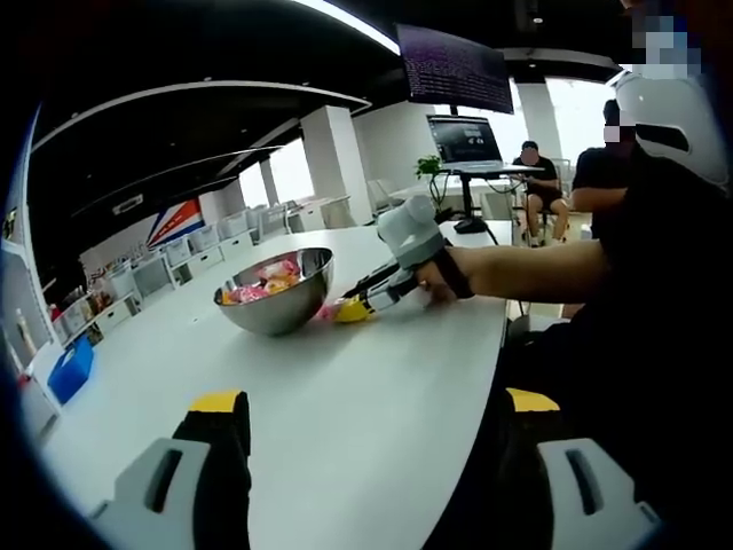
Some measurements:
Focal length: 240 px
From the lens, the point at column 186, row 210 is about 5.58 metres away.
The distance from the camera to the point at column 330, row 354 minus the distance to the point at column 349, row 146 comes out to -3.82 metres.
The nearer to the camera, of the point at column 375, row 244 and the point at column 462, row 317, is the point at column 462, row 317.
